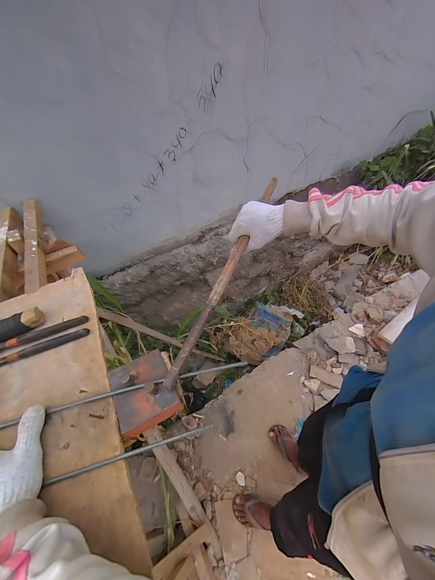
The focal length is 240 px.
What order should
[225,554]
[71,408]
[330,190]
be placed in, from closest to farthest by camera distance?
[71,408]
[225,554]
[330,190]

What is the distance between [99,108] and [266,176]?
0.906 m

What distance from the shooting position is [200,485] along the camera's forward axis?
1.057 m

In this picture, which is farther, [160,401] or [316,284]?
[316,284]

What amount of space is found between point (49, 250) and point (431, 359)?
92.3cm

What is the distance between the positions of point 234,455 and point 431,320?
1.191m

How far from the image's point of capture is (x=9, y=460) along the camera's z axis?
0.298m

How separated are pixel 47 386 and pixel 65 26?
0.874m

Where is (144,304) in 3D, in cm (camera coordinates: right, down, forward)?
(-44.6, 8.8, 143.7)

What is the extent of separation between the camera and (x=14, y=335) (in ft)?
1.378

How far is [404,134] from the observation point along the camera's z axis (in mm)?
1767

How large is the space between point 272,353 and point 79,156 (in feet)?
5.162

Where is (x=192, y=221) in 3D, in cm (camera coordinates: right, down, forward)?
(-13.9, -38.0, 131.3)

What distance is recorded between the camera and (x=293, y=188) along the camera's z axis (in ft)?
5.041

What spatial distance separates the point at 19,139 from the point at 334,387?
5.444 feet

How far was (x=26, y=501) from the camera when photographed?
260 millimetres

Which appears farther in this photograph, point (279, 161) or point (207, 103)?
point (279, 161)

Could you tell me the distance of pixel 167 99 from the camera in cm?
81.3

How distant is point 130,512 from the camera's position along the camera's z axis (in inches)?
11.53

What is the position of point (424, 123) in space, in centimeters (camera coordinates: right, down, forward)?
(154.5, -124.2, 176.3)

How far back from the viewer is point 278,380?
1.324 metres

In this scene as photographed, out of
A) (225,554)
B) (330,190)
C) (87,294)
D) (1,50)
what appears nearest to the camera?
(87,294)

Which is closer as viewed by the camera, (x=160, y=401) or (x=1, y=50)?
(x=160, y=401)
